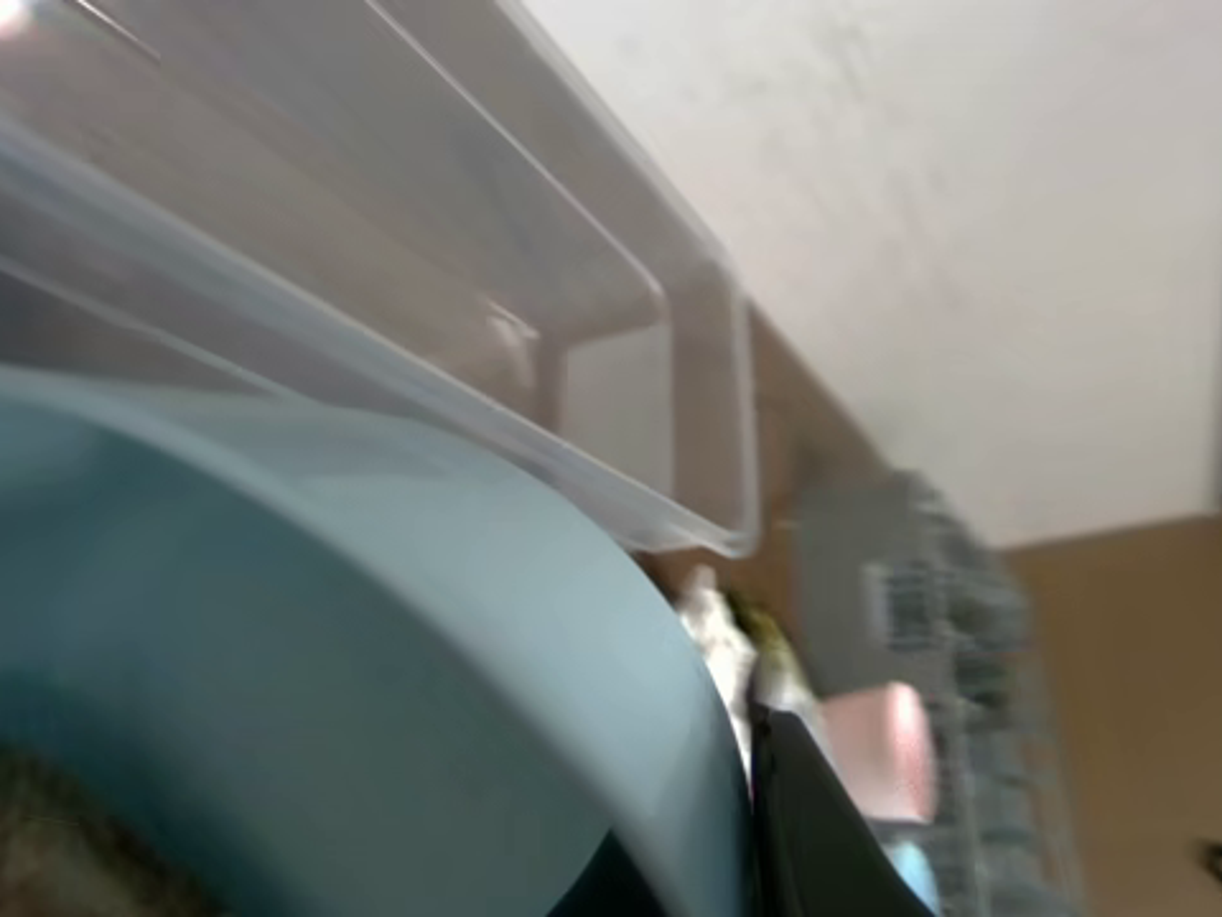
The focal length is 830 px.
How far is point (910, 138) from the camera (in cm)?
51.3
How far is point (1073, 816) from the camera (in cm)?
110.5
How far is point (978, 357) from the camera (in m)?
0.76
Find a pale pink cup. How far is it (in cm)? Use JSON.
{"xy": [879, 742], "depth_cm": 45.0}
